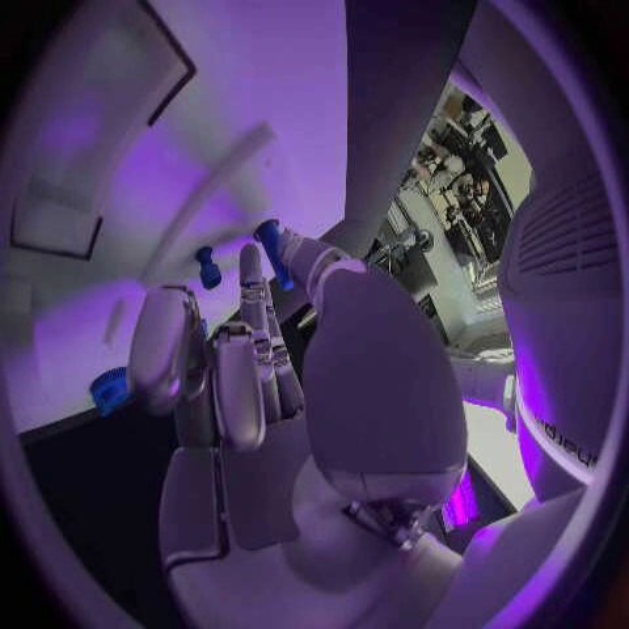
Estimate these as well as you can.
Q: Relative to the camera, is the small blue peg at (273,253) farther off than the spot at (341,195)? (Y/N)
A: N
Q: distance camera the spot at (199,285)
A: 0.126 meters
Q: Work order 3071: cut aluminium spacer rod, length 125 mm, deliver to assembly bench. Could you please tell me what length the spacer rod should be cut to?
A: The spacer rod should be cut to 125 mm.
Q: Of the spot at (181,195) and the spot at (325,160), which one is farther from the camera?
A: the spot at (325,160)
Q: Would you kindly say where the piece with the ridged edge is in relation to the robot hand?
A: It is on the pale surface, next to the robot hand on its left side.
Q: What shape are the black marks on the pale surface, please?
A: The black marks are L-shaped, like corners.
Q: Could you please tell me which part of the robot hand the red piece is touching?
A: The piece by the fingertips is blue.
